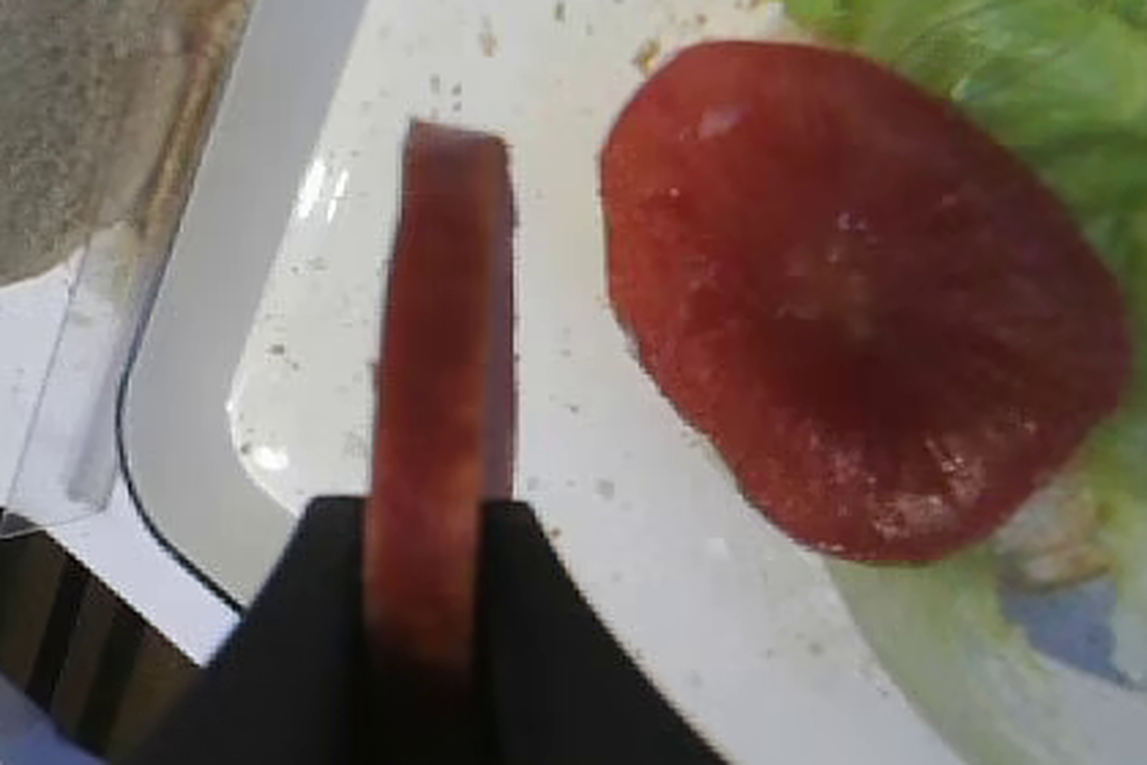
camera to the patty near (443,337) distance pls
about 0.100 meters

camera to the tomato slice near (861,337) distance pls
about 0.186 meters

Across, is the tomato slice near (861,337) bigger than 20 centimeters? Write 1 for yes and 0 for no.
0

